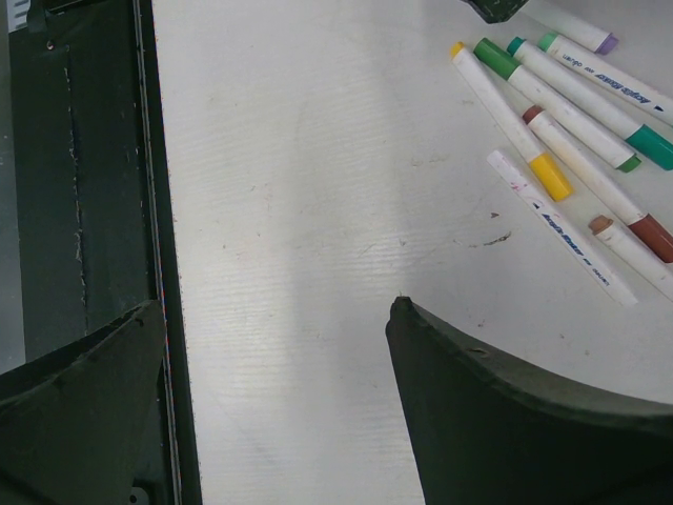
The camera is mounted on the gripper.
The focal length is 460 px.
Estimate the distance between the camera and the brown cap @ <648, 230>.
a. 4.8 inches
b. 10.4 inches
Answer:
b
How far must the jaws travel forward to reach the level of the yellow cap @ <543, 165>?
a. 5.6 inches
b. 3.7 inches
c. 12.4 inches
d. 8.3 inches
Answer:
a
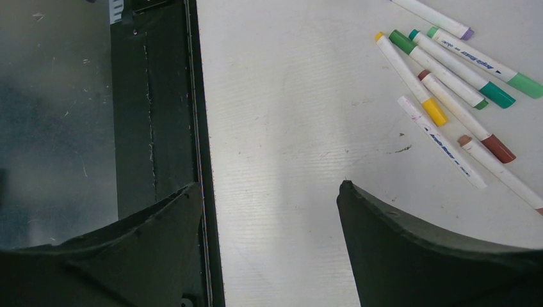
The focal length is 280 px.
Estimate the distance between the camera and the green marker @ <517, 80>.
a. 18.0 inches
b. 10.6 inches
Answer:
b
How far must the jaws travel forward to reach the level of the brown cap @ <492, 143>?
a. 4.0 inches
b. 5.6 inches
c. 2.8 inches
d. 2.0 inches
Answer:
a
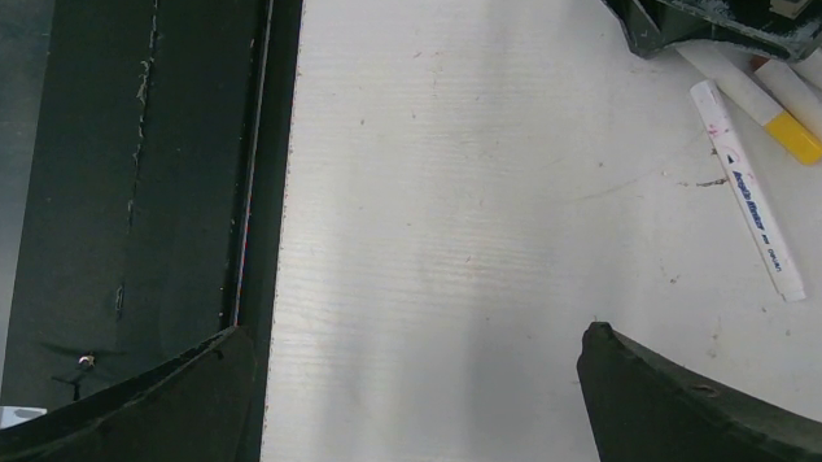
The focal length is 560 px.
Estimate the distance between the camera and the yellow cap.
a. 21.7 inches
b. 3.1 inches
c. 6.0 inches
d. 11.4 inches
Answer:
d
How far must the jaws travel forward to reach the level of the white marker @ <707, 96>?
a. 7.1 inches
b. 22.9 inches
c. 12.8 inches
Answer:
a
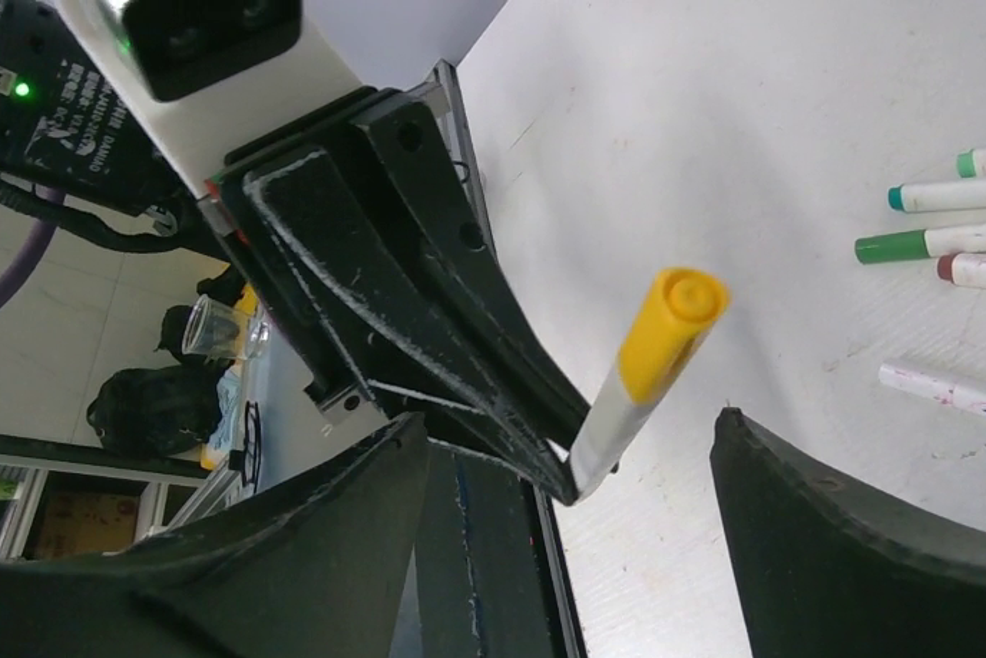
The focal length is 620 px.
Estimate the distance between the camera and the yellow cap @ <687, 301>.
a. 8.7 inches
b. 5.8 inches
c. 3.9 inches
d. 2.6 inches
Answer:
c
